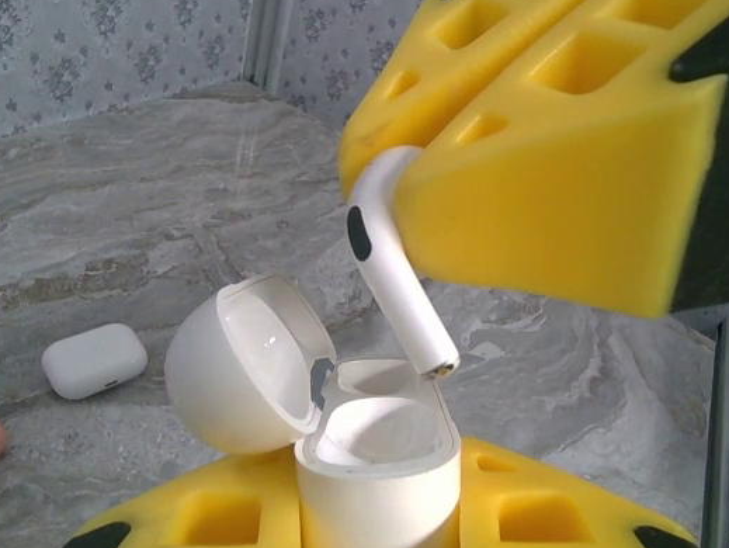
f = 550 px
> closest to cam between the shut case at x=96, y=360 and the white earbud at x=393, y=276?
the white earbud
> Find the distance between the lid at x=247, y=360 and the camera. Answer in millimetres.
about 71 millimetres
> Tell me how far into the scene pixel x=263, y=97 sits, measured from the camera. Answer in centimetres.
about 77.9 centimetres
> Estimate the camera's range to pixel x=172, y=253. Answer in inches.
about 18.9 inches
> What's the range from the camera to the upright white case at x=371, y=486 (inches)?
about 2.5 inches
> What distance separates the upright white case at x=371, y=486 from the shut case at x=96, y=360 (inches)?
about 13.5 inches
